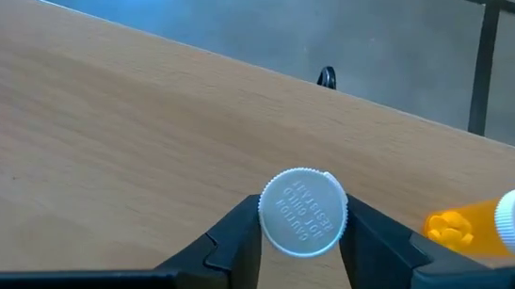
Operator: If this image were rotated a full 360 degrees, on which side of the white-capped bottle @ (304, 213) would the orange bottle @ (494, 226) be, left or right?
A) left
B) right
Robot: B
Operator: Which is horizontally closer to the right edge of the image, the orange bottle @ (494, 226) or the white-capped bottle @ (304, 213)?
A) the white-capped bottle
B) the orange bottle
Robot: B
